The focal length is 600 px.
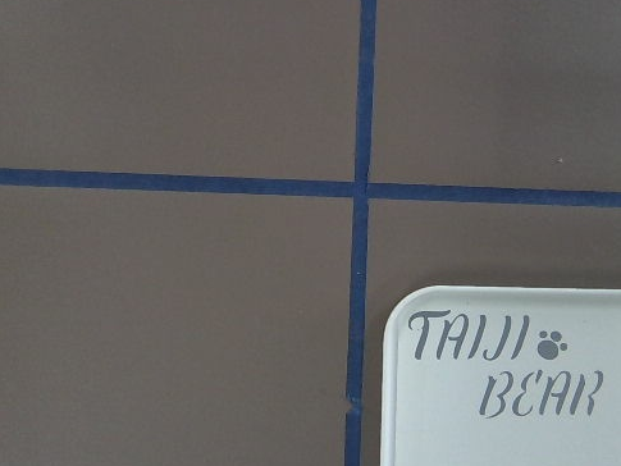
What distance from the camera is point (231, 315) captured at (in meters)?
0.371

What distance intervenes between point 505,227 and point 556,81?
0.324 feet

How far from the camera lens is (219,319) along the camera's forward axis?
1.215ft

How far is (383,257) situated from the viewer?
374 mm

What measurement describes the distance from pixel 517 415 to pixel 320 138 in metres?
0.216

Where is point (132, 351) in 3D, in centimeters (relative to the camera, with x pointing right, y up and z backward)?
(-10.9, -7.3, -36.9)

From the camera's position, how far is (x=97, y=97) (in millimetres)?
363

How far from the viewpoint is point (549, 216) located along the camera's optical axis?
0.378 meters

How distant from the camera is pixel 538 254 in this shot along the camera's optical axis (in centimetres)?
37.8

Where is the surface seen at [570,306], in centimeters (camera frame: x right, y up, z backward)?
(16.7, -4.7, -37.8)

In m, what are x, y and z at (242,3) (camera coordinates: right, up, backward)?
(-0.041, 0.141, -0.365)

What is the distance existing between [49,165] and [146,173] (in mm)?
58

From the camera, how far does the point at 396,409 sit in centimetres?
37.5

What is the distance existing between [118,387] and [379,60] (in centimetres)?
25.8

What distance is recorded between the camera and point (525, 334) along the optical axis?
37.7cm

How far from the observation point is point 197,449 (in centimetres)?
37.2

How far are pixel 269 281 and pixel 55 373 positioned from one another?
14.1 centimetres

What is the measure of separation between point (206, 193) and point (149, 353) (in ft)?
0.343
